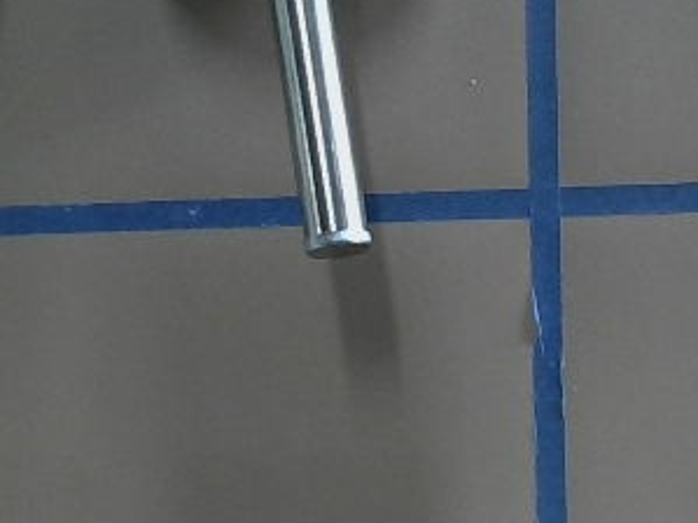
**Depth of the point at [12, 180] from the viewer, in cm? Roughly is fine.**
39cm

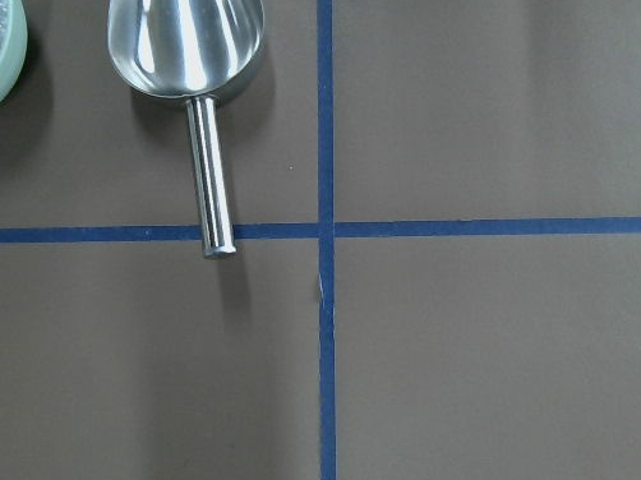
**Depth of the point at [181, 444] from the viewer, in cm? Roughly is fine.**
38cm

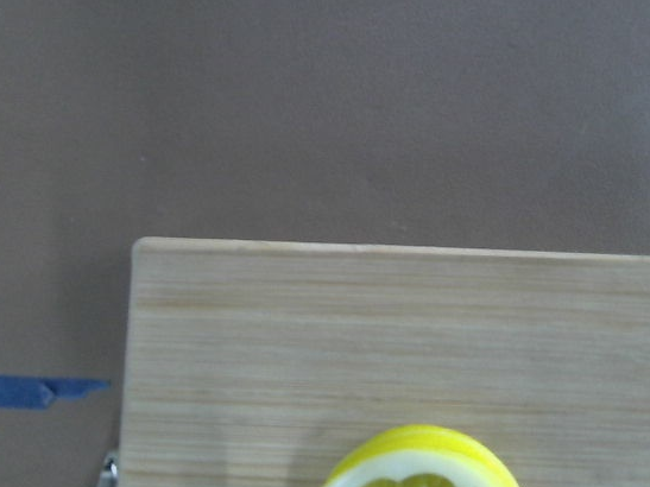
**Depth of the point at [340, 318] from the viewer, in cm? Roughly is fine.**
16cm

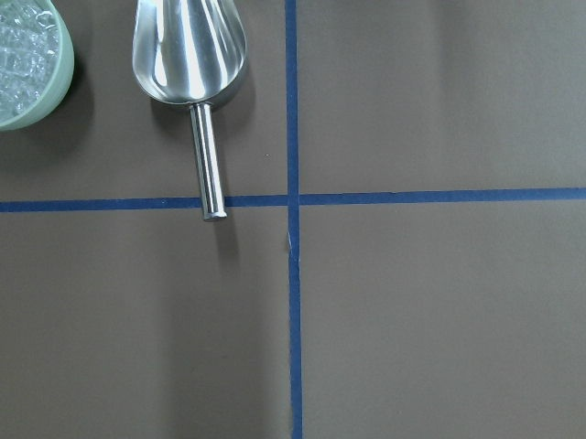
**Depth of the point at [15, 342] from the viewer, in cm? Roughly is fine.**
39cm

